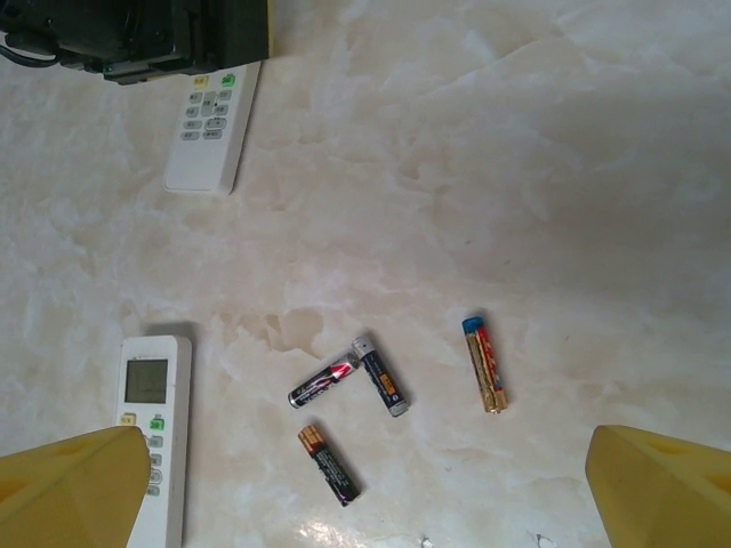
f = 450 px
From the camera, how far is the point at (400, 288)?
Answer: Approx. 0.233 metres
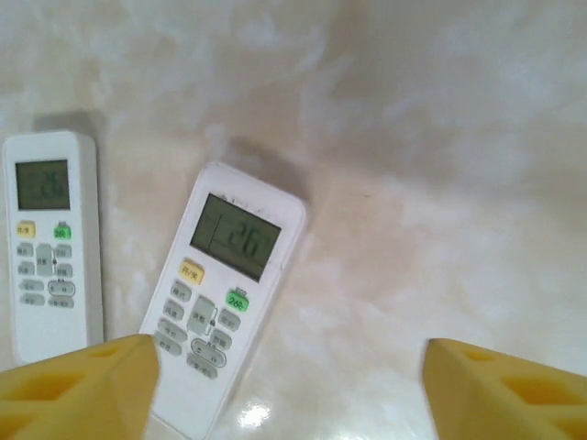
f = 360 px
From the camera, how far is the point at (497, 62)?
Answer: Approx. 0.143 metres
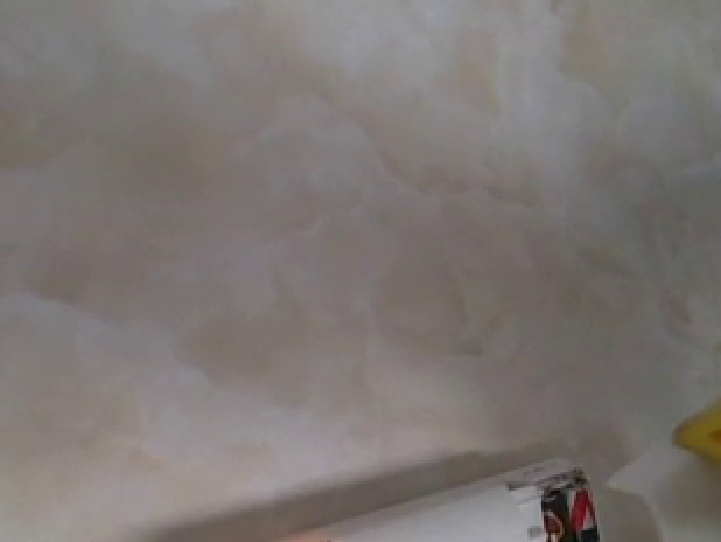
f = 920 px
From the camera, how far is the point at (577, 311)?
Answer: Approx. 0.269 metres
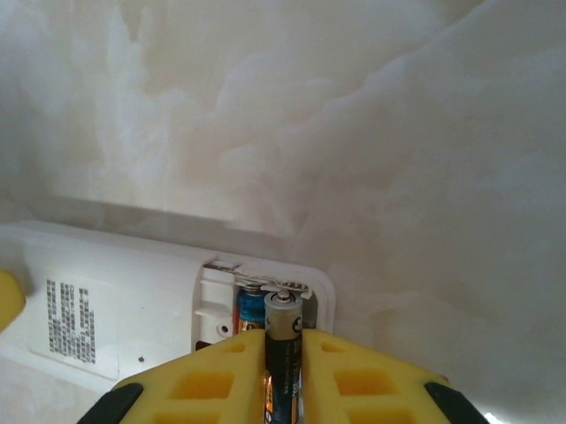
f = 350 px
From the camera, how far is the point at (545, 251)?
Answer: Approx. 0.078 metres
